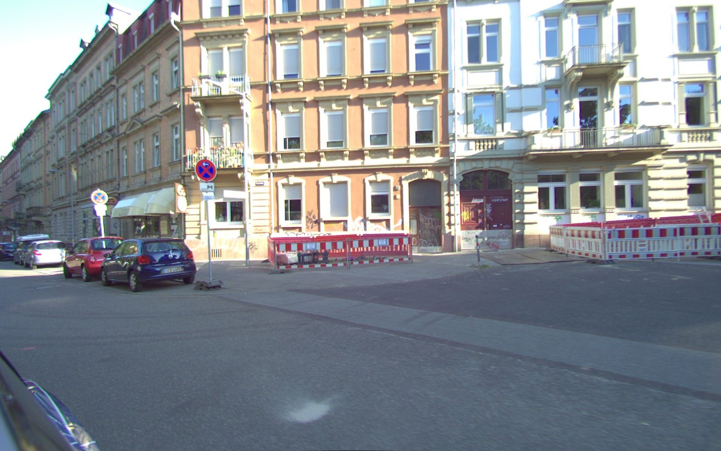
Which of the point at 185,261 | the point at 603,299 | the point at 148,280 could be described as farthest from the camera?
the point at 185,261

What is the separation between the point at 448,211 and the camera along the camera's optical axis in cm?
1790

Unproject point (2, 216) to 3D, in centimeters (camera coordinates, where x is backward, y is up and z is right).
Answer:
(-6935, 146, -6524)

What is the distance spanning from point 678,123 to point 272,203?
62.7 feet

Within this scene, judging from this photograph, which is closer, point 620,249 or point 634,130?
point 620,249

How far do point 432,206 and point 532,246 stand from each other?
489 centimetres

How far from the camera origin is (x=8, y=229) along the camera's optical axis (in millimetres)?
58236

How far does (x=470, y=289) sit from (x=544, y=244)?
1062cm

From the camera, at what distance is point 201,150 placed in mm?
18743

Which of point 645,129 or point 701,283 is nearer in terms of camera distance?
point 701,283

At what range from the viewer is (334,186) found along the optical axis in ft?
61.2

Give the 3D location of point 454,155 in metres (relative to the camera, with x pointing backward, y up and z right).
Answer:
(-17.64, 3.13, 4.71)

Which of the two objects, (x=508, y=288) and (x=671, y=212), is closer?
(x=508, y=288)

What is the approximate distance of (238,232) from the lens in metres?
18.9

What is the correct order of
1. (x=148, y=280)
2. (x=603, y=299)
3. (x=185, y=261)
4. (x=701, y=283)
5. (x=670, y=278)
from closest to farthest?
(x=603, y=299), (x=701, y=283), (x=670, y=278), (x=148, y=280), (x=185, y=261)

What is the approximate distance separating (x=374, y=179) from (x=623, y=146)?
11.4m

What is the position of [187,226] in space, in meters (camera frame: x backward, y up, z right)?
(-19.13, -0.13, -8.55)

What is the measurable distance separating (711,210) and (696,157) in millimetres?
2410

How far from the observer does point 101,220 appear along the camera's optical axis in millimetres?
28827

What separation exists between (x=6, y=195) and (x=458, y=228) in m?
81.7

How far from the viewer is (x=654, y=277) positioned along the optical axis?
877 centimetres

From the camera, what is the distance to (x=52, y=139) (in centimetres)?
3934

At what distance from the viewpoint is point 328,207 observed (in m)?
18.7
